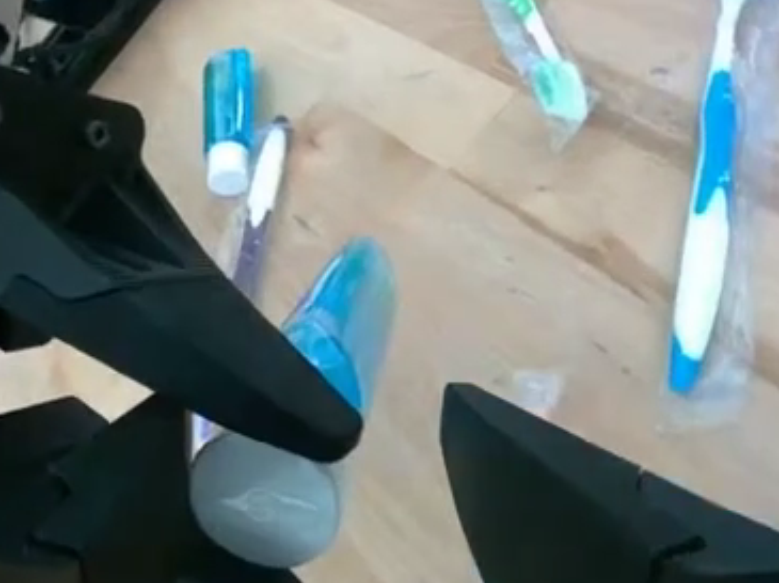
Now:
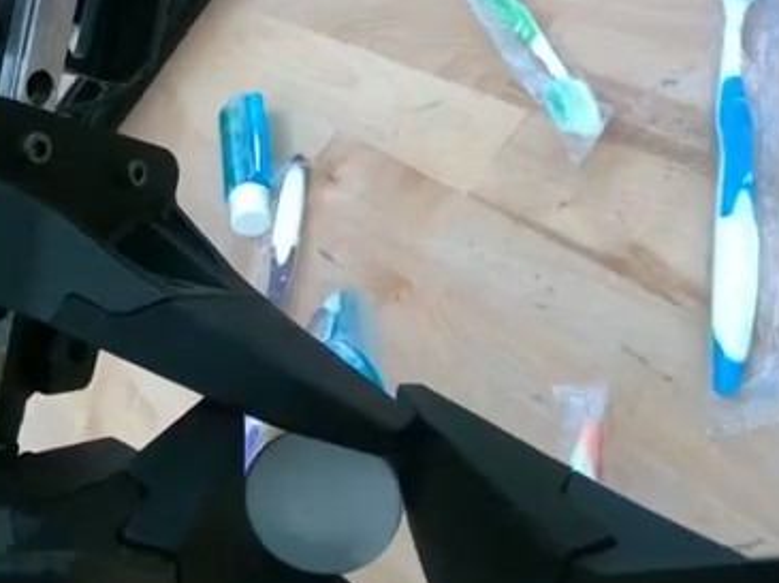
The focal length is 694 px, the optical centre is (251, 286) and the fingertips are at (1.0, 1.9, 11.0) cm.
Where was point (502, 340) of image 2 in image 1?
[469, 322]
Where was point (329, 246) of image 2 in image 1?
[305, 213]
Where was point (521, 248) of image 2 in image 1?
[496, 230]
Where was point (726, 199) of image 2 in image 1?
[701, 197]
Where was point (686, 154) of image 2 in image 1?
[667, 147]
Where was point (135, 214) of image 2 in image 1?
[94, 178]
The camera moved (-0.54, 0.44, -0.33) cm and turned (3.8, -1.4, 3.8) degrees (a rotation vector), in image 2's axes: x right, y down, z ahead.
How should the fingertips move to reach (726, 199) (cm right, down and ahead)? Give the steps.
Match in image 1: (701, 197)
Lens distortion: small, but there's too little parallax to triangulate reliably
Estimated depth: about 23.6 cm
Right of the camera: about 16.4 cm
Down from the camera: about -3.0 cm
Offset = (right, down, depth) - fingertips = (16.4, -3.0, 23.6) - (1.0, 1.9, 11.0) = (15.4, -4.9, 12.6) cm
Would closing now pinch that exact spot? no
